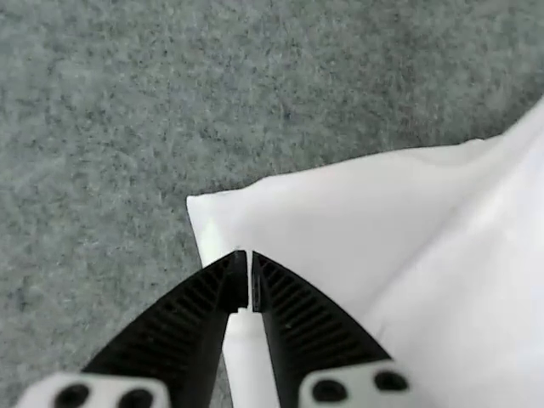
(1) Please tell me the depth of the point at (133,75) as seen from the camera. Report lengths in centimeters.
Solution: Depth: 17.1 centimeters.
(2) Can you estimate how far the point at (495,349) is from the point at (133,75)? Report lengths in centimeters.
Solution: About 20.4 centimeters.
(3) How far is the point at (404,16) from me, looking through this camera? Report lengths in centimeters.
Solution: It's about 18.8 centimeters away.
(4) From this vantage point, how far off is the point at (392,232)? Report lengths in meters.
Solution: About 0.176 meters from the camera.
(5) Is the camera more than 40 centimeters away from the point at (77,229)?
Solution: no
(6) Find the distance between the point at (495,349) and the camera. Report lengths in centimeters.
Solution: Somewhere near 17.6 centimeters.
